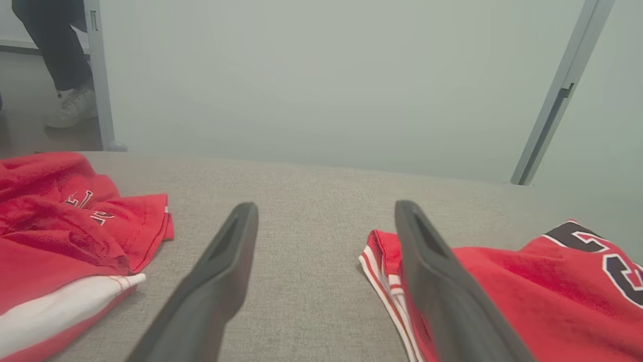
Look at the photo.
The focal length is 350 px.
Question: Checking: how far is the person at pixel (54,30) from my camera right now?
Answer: 51.6 in from the camera.

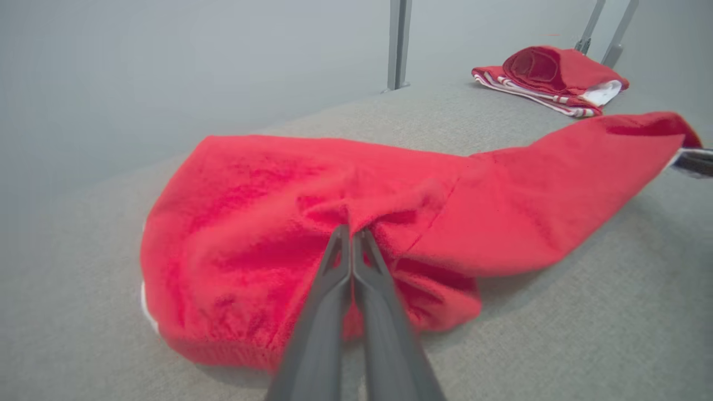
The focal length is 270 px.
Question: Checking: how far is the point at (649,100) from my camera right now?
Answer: 15.0 in from the camera.

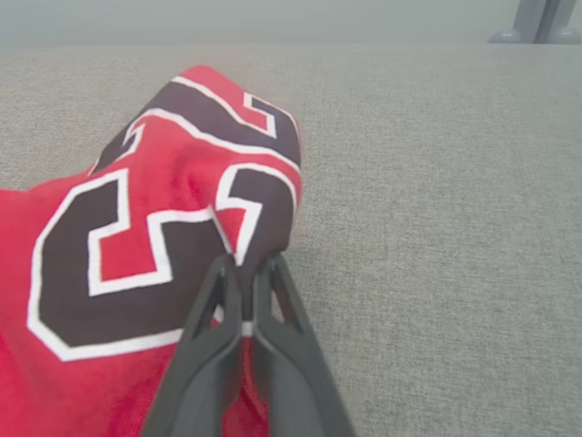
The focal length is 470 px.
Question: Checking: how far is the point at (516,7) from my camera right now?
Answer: 24.5 in from the camera.

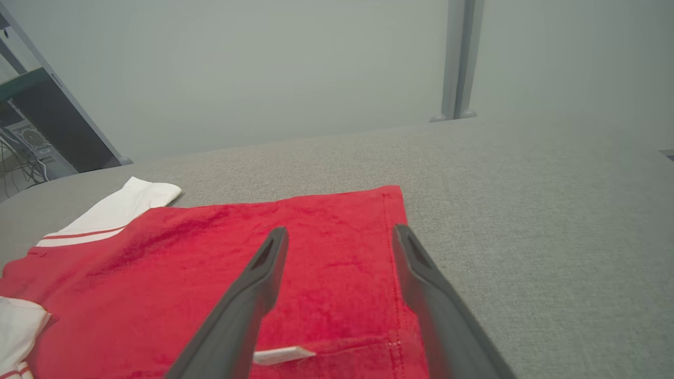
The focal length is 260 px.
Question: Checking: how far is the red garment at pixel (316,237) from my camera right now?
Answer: 8.6 in from the camera.

